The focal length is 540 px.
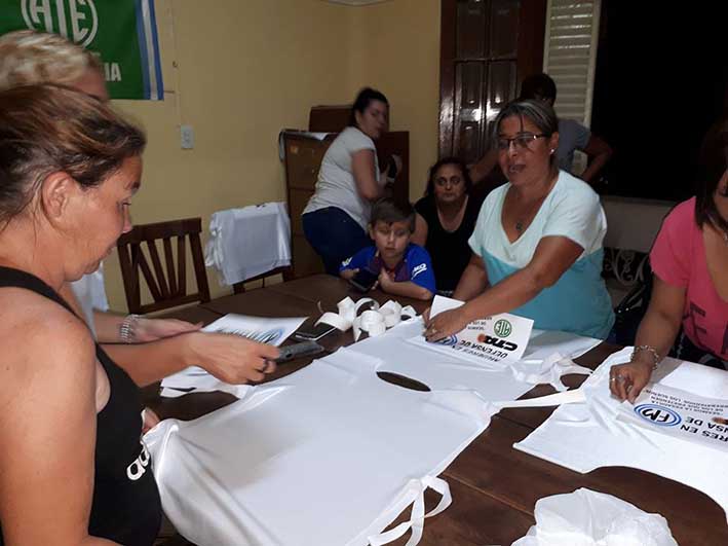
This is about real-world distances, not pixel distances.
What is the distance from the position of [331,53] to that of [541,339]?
137 inches

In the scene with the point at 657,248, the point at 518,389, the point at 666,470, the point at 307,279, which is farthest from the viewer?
the point at 307,279

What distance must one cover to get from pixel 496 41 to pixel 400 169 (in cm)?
109

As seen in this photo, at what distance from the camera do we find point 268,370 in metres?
0.97

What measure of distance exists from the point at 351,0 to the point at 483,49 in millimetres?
1364

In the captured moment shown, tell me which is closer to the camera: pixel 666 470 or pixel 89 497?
pixel 89 497

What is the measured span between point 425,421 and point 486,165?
2180mm

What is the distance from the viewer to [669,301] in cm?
134

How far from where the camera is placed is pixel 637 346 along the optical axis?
1.28 meters

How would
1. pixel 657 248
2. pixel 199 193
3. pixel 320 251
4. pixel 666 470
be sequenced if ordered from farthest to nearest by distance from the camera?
1. pixel 199 193
2. pixel 320 251
3. pixel 657 248
4. pixel 666 470

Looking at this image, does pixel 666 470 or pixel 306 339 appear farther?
pixel 306 339

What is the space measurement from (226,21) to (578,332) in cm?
306

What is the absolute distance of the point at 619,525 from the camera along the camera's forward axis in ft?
2.33

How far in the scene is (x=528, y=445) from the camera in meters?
0.94

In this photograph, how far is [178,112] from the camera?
338 cm

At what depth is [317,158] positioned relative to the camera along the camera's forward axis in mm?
3734

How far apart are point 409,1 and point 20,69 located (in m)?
3.55

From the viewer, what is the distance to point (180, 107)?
11.1 ft

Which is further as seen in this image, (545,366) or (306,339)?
(306,339)

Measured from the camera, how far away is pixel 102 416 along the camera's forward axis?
26.5 inches

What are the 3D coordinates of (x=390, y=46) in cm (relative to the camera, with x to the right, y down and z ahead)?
(21, -177, 420)

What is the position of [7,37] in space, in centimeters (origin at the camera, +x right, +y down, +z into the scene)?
(-69, -45, 104)

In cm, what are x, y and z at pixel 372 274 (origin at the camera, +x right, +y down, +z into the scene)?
(3, 0, 206)
